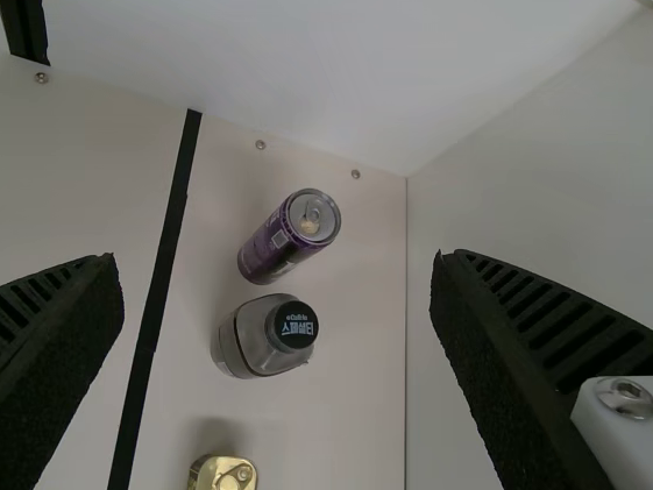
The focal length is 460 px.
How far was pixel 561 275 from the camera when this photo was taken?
40.9 cm

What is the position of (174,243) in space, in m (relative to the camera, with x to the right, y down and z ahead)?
(-0.167, -0.001, 0.495)

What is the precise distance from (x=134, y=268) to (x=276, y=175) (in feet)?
0.688

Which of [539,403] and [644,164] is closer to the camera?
[539,403]

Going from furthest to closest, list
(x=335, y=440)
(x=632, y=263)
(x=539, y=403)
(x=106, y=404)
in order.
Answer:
(x=335, y=440)
(x=106, y=404)
(x=632, y=263)
(x=539, y=403)

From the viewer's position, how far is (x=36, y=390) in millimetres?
69

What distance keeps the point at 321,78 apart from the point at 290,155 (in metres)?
0.128

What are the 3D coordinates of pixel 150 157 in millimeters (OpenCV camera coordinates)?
(-201, -100, 513)

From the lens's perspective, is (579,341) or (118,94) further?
(118,94)

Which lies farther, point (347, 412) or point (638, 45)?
point (347, 412)

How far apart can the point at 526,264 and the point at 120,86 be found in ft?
1.592

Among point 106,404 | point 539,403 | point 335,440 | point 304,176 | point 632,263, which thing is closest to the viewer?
point 539,403

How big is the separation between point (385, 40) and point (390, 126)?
0.449 ft

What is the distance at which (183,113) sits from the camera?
54.9 centimetres

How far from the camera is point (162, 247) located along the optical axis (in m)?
0.488

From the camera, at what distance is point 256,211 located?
0.553 metres

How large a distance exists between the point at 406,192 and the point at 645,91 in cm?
33.1

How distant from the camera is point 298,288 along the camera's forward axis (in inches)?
21.53

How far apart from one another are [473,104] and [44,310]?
1.722ft

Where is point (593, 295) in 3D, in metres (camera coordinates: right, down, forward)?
(0.216, 0.040, 0.377)

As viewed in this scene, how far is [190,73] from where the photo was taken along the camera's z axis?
1.636 ft

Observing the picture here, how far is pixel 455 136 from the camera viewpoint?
0.581 metres

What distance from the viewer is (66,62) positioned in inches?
19.24
